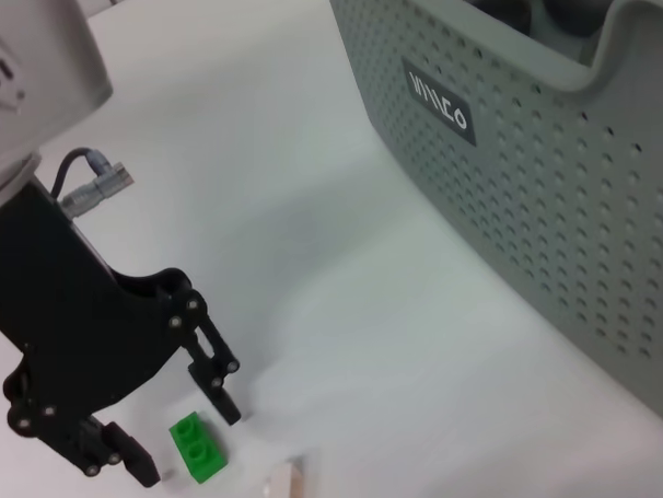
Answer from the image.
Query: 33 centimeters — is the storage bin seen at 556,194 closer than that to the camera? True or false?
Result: true
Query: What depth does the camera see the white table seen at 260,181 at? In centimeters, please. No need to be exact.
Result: about 45 centimeters
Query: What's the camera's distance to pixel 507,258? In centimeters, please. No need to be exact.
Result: about 31 centimeters
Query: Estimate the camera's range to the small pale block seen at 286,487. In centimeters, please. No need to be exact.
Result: about 30 centimeters
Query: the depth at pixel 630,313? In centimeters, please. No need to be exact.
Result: about 23 centimeters
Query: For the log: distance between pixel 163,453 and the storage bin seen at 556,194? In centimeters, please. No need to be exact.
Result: about 23 centimeters
